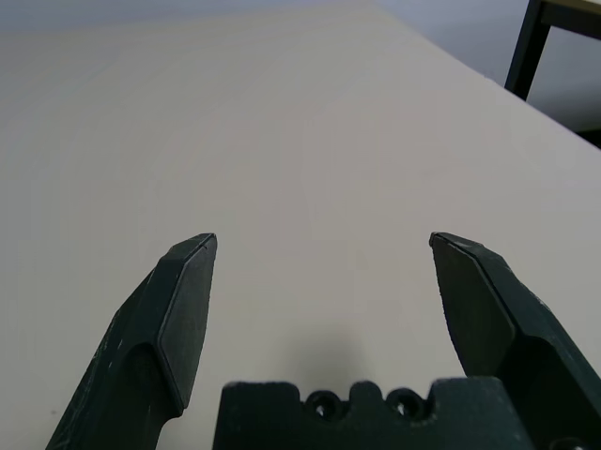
From the viewpoint of this photo, the spot at <316, 259> is 0.22 metres away.
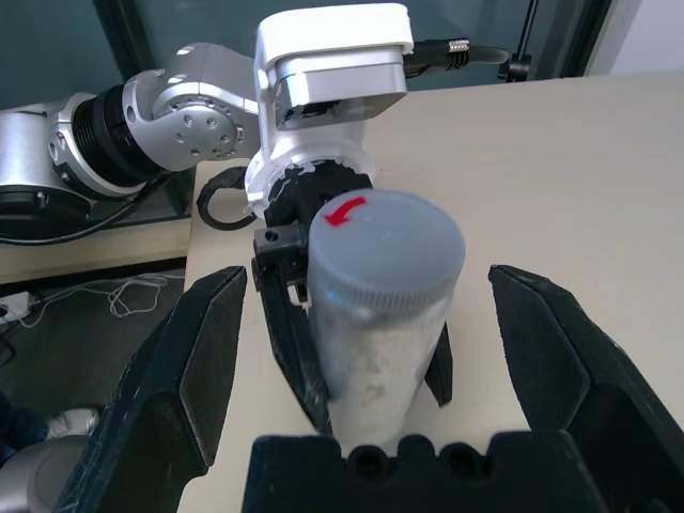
From the viewpoint of this photo, the spot at <449, 415> is 0.30 metres away.
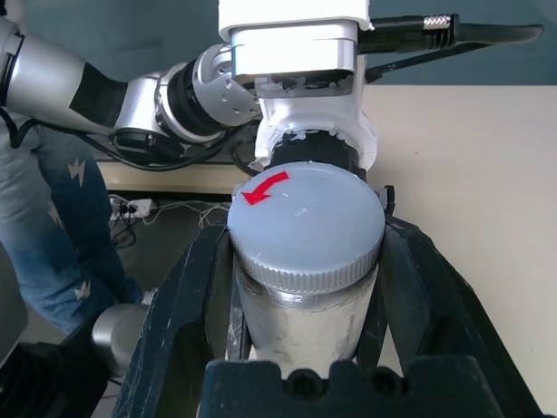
From the viewpoint of this photo, the spot at <69, 72> is 0.29 metres away.
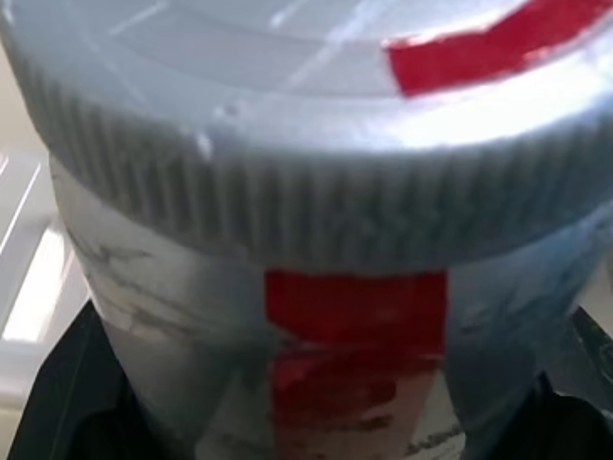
From the viewpoint of this photo, the spot at <410, 452> is 0.08 metres away.
